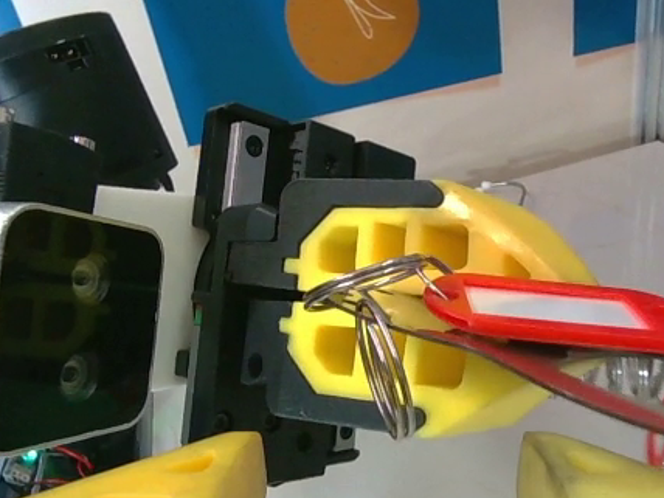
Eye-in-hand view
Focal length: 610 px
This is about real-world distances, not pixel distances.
The distance from the point at [70, 393] to the point at [579, 199] is 70.5 cm.
From where the picture was taken, the point at [70, 393] is about 11.4 cm away.
The red-tagged key near [565, 312] sits 9.5 cm from the camera.
